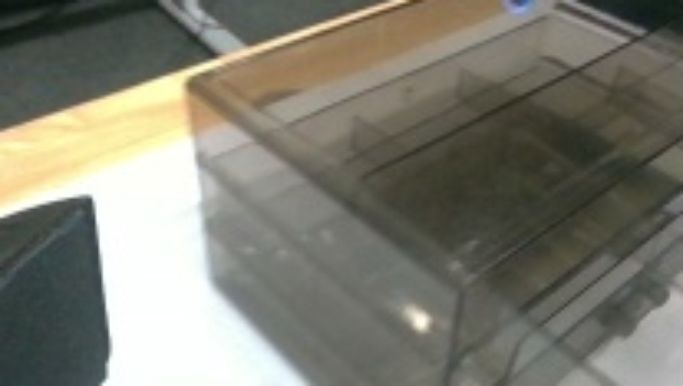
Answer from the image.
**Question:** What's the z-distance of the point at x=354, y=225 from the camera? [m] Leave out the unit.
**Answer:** 0.203

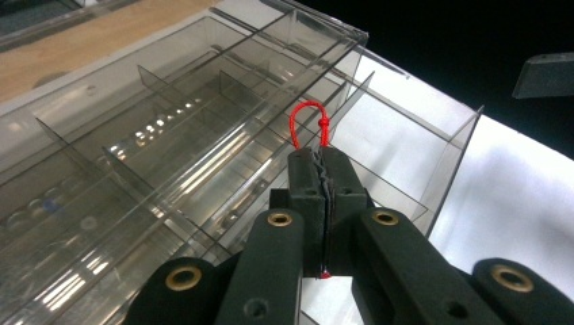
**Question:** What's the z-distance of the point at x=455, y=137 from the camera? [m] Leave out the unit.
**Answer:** 0.179

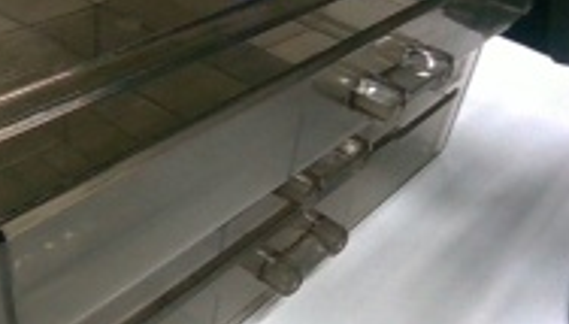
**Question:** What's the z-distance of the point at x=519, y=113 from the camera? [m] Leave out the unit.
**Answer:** 0.344

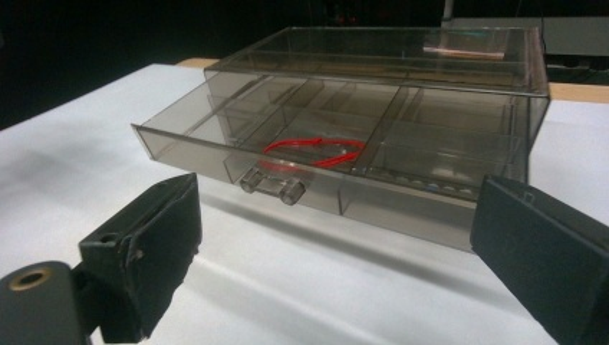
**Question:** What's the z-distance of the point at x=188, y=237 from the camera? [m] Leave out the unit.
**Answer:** 0.081

